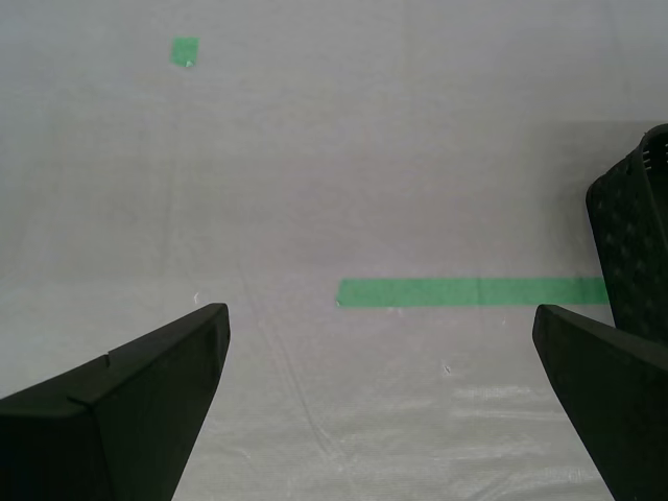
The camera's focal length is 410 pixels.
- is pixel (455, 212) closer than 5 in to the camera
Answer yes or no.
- no
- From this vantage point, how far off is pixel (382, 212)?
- 281 mm
